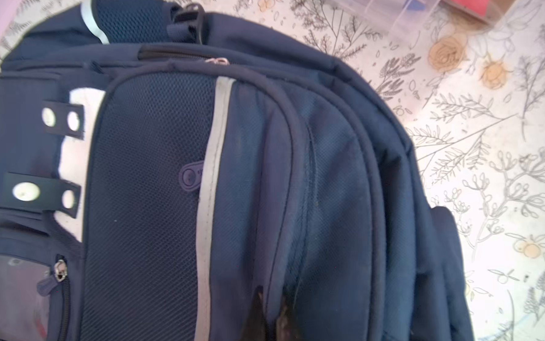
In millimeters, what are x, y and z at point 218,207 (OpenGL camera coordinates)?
(-27, -17, -101)

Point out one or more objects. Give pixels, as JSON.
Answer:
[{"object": "clear plastic compass box", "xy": [393, 2]}]

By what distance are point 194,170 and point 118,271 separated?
0.081 metres

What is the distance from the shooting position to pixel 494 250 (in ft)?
0.537

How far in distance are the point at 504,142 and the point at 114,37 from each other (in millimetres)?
337

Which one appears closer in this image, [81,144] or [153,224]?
[153,224]

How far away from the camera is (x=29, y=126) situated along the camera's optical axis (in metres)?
0.178

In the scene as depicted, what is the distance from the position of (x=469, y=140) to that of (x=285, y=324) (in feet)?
0.668

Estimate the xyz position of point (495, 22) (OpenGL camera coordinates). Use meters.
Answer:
(0.182, 0.113, -0.174)

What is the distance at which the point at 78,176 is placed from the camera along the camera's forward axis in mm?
163

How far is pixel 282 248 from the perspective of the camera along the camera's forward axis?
0.081 m

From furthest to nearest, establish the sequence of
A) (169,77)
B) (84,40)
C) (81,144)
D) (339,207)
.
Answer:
(84,40)
(81,144)
(169,77)
(339,207)

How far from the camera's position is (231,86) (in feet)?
0.335

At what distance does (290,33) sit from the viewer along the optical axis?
0.209 meters

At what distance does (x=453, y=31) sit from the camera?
0.590 ft

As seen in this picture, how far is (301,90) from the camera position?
104 millimetres

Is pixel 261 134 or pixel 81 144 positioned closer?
pixel 261 134

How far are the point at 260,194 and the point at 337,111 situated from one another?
52 mm
